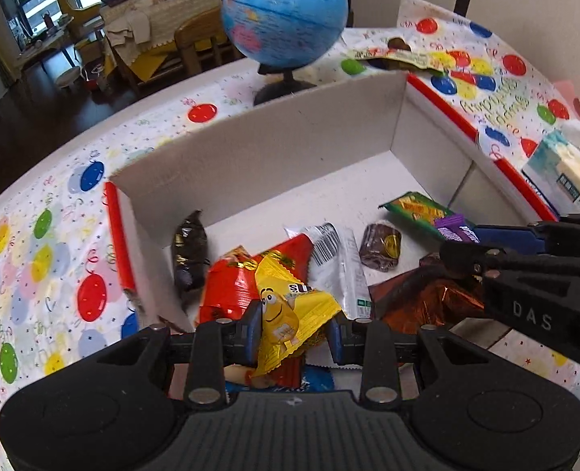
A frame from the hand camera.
Of the yellow candy packet at 288,312 and the white cardboard box at 264,159, which is a longer way from the camera? the white cardboard box
Say how far the surface at 224,188 is from the brown foil pack at 426,304. 18.8 cm
how about the surface at 350,164, is it farther than 20 cm from the camera
Return a boolean. true
How far does the white sachet at 339,256 lie from the point of view of this shot? 23.4 cm
Depth estimate for the brown foil pack at 426,304, please. 17.9 cm
Check whether the distance from the camera to the surface at 224,188 exceeds 60 cm. Return a boolean. false
How far back from the lens is the surface at 387,385? 6.3 cm
